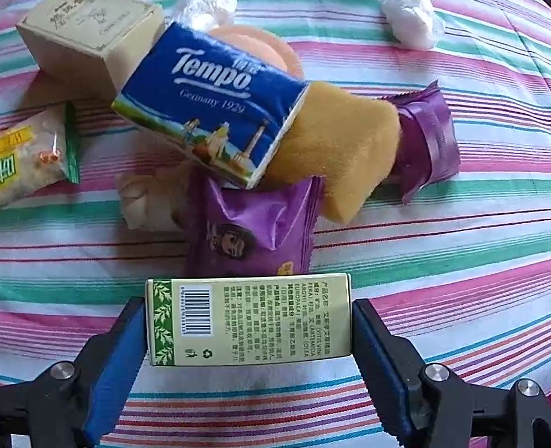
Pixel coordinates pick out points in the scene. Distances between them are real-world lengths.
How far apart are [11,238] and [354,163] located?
0.196 metres

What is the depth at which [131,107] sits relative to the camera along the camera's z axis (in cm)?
13.3

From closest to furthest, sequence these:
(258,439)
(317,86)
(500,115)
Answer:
(258,439) → (317,86) → (500,115)

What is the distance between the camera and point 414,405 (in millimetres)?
68

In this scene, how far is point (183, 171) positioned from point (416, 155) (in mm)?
122

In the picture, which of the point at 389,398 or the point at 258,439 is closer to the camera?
the point at 389,398

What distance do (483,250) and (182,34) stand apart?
21.0 centimetres

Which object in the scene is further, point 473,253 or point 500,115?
point 500,115

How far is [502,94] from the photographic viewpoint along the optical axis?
23.8 cm

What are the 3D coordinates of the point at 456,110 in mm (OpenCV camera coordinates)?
(139, -84, 223)

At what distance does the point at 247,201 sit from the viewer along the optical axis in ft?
0.461

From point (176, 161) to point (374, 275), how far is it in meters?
0.125

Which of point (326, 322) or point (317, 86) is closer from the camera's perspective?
point (326, 322)

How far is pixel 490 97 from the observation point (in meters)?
0.233

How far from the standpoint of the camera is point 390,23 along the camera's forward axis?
0.746 feet

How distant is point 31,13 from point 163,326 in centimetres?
22.4

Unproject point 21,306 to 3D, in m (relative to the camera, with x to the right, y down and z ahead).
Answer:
(-0.139, 0.048, 0.147)

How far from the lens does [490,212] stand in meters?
0.197

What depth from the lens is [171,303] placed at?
10.7 cm

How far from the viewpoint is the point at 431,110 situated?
17.0 centimetres

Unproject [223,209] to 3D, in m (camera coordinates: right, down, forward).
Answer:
(-0.021, -0.006, 0.135)

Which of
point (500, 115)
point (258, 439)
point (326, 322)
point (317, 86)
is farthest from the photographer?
point (500, 115)

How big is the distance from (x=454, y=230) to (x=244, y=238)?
134 mm
